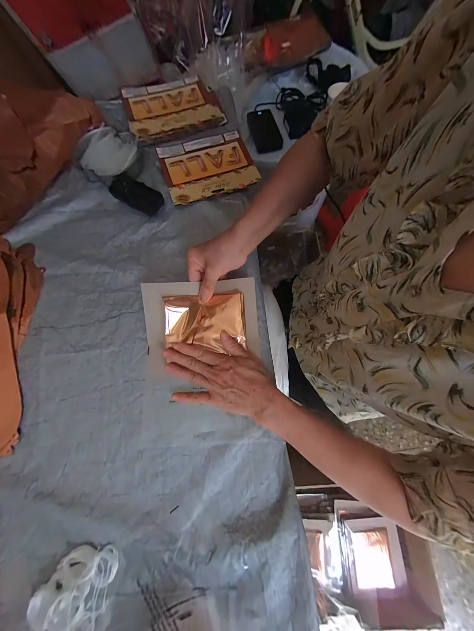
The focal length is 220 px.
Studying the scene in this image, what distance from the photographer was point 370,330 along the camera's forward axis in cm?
24.4

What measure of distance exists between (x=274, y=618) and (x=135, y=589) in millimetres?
183

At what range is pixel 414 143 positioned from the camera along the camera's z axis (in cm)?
20.9

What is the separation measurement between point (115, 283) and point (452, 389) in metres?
0.499

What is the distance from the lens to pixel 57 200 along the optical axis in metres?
0.476

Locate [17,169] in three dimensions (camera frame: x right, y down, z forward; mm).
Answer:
(-473, -312, 501)

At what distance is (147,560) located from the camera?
27.9 centimetres

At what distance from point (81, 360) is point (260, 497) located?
364 millimetres

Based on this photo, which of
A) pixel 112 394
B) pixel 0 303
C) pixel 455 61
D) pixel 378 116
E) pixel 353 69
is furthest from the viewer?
pixel 353 69

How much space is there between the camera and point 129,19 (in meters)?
0.797

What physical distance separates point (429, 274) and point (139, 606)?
52.0 centimetres

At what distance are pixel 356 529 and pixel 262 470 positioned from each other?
0.642 m

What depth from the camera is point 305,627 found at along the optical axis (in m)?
0.246

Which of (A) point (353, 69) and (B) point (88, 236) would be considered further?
(A) point (353, 69)

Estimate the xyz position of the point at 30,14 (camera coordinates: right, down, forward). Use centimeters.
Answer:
(-66.1, -96.1, 77.1)

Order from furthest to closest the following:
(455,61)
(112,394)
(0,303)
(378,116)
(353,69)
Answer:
(353,69)
(0,303)
(112,394)
(378,116)
(455,61)

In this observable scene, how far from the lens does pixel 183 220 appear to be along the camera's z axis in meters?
0.458

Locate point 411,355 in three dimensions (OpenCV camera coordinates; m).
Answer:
(0.168, 0.039, 0.204)

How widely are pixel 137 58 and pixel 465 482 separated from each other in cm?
148.8

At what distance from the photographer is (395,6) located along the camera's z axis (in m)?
1.264

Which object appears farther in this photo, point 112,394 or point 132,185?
point 132,185

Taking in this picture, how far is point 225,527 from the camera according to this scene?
0.955 ft

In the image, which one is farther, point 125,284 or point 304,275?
point 304,275
